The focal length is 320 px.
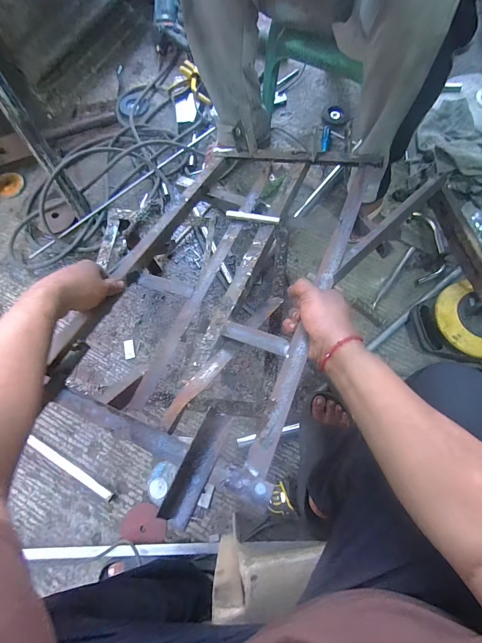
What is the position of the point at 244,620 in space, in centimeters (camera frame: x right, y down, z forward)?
(0.4, 42.3, 45.2)

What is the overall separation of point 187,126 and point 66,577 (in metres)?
1.291

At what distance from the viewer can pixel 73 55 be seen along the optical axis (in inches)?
43.64

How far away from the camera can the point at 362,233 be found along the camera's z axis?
49.3 cm

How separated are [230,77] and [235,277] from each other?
631 millimetres

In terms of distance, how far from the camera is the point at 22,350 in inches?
11.89

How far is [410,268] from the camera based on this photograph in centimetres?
89.0

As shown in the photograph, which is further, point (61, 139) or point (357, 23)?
point (61, 139)

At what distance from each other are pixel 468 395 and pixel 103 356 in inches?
31.60

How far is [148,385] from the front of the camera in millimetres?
438

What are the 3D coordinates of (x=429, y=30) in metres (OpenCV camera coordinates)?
(0.287, -0.443, 0.486)

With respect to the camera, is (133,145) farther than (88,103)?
No

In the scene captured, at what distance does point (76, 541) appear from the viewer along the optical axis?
0.733 meters

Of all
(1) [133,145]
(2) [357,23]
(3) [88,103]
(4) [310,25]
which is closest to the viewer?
(2) [357,23]

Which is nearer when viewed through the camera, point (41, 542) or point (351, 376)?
point (351, 376)

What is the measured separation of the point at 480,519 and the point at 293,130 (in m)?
1.140

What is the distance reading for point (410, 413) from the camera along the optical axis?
301 millimetres

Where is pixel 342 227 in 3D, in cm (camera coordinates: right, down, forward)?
(14.9, -13.7, 46.6)

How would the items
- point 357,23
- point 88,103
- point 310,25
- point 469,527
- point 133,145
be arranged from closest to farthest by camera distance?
point 469,527
point 357,23
point 310,25
point 133,145
point 88,103

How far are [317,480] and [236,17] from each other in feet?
3.200

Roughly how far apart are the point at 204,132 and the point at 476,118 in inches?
33.40

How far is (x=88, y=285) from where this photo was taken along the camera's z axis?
0.421m

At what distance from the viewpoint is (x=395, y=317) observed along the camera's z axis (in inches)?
33.92
